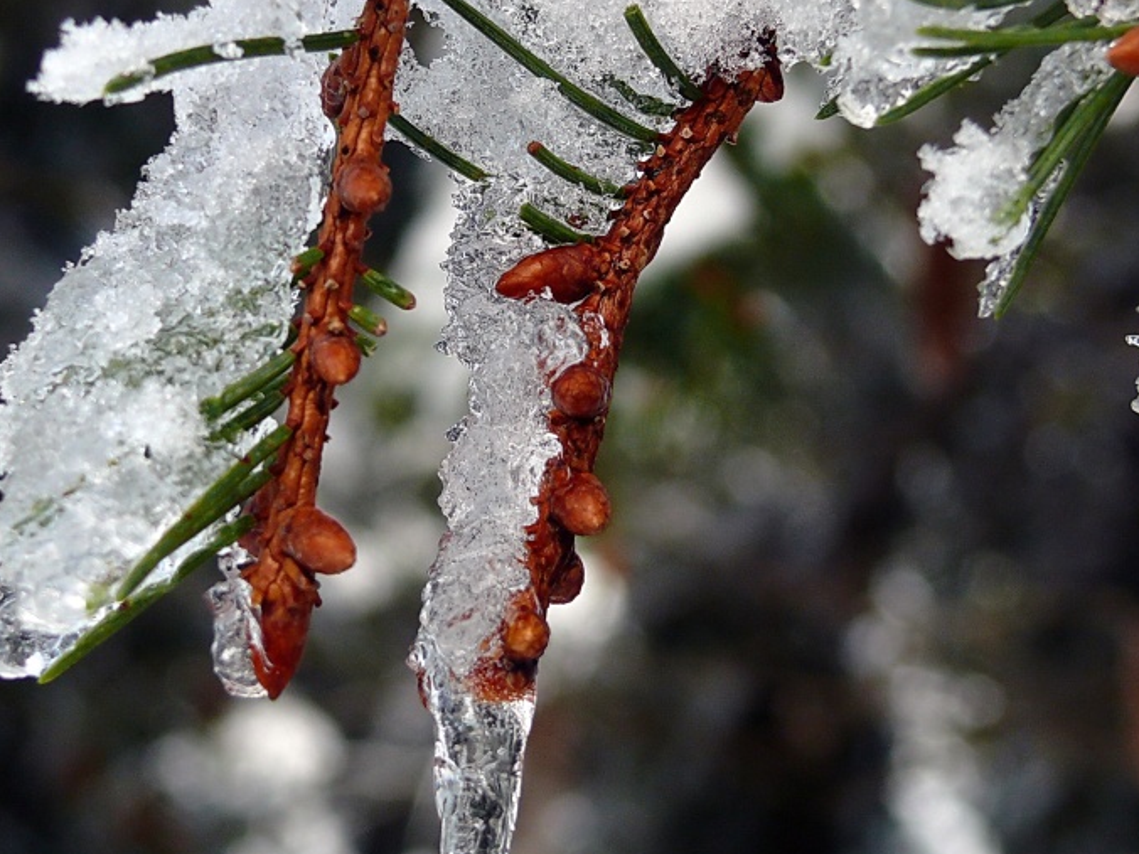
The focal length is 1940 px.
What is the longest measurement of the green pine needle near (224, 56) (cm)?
1.5 cm

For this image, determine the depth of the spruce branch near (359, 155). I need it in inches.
4.5 in

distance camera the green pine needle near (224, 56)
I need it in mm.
114 mm

